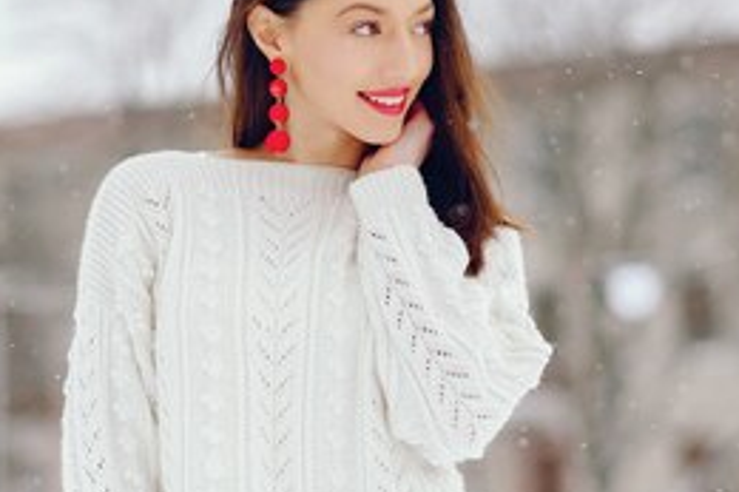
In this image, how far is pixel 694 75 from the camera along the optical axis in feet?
55.2

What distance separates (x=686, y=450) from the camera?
20291 millimetres

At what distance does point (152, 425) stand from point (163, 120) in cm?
1320

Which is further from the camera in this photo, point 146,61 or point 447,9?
point 146,61

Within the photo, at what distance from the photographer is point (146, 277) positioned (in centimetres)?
176

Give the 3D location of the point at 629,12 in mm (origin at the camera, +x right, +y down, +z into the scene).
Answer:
(1515, -1357, 16162)

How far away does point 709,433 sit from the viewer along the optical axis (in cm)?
2006

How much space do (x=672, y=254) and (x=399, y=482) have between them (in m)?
16.4

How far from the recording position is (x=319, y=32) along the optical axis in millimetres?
1787

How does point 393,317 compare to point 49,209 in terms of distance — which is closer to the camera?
point 393,317

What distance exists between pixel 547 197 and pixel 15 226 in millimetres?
3265

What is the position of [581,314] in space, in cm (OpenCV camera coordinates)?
(138, 44, 1797)

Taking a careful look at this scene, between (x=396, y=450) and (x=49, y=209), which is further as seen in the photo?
(x=49, y=209)

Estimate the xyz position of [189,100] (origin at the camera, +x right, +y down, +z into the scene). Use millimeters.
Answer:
(-863, -693, 13221)

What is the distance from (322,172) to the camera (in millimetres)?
1813

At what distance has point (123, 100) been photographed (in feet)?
50.4

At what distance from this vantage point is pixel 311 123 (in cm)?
183

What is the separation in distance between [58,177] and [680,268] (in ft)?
14.5

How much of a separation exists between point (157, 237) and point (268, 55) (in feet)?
0.49

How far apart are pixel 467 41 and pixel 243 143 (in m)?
0.16

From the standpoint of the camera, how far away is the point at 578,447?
63.5 ft
